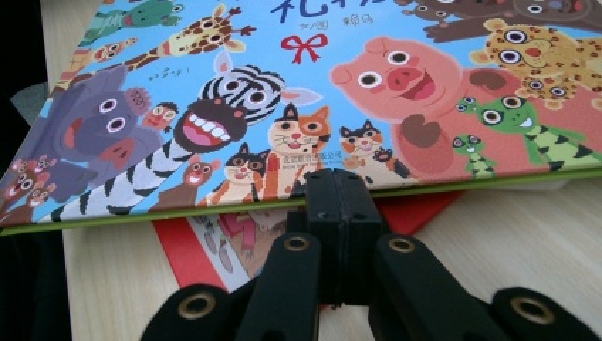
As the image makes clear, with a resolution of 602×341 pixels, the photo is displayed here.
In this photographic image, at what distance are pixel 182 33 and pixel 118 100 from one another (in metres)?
0.063

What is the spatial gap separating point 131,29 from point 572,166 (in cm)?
25.8

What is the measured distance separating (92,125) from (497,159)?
190mm

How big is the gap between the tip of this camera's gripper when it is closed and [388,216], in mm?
28

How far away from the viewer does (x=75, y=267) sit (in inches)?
5.81

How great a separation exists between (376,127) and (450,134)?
0.028 meters

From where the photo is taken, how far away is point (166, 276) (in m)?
0.138

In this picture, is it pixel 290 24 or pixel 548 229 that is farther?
pixel 290 24

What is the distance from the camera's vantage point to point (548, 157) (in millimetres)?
99

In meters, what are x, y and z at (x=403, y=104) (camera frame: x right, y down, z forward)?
(0.045, -0.029, 0.135)

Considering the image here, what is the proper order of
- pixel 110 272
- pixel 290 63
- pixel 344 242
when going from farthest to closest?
pixel 290 63, pixel 110 272, pixel 344 242

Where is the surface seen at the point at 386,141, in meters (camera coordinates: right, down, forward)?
(0.033, -0.011, 0.120)

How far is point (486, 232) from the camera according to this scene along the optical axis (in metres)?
0.127

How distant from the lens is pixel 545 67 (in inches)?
5.38

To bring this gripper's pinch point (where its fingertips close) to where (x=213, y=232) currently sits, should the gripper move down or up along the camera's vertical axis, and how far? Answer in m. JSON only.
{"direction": "down", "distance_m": 0.022}

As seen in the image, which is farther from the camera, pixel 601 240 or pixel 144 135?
pixel 144 135

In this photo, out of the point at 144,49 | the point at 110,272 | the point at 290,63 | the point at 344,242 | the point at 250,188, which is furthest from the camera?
the point at 144,49

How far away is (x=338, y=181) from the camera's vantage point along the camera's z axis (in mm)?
94

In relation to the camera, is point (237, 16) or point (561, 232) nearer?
point (561, 232)

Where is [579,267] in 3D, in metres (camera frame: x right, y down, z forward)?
(0.103, 0.036, 0.113)

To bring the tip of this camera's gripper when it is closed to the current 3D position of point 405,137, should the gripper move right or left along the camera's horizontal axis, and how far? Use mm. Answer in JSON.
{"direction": "right", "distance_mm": 32}

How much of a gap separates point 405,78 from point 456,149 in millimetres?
54

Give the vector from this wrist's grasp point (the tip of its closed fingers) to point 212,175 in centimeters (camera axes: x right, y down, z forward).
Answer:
(-4.4, -0.5, 0.9)

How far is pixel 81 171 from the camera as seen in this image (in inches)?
5.56

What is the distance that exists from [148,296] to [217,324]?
102 millimetres

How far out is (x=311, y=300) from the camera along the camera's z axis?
0.174 ft

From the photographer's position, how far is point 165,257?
14.3 centimetres
